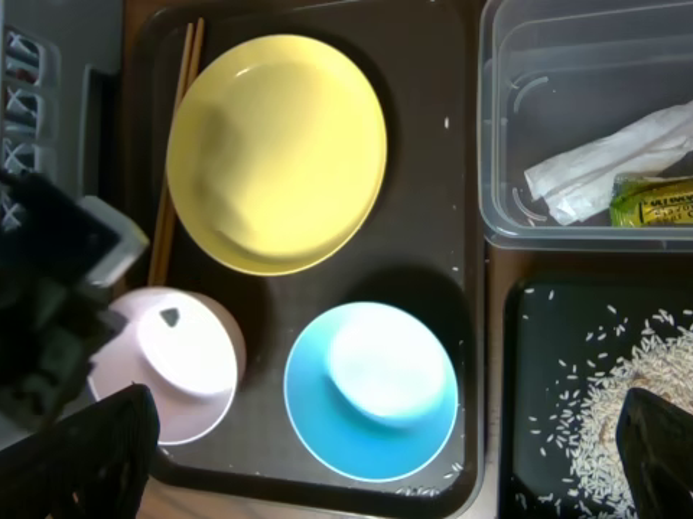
> How far should the end effector advance along its axis to be level with the yellow plate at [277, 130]? Roughly is fine. Use a full sentence.
Measured along the approach axis, the fingertips are short of the yellow plate by 31cm.
> If we only count the gripper's forward direction, how far is the light blue bowl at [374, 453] from the fingertips? Roughly is fine. Use a full sentence.
The forward offset of the light blue bowl from the gripper's fingertips along the gripper's axis is 17cm.
> Which way to the yellow plate from the tool tip, left or right? Use a full sentence.
The lateral correction needed for the yellow plate is to the left.
> In the end effector's frame, what's the up/down move from the current aim to the light blue bowl? Roughly is fine. Use a full sentence.
From the hand camera's perspective, the light blue bowl is offset from the gripper centerline by 19cm down.
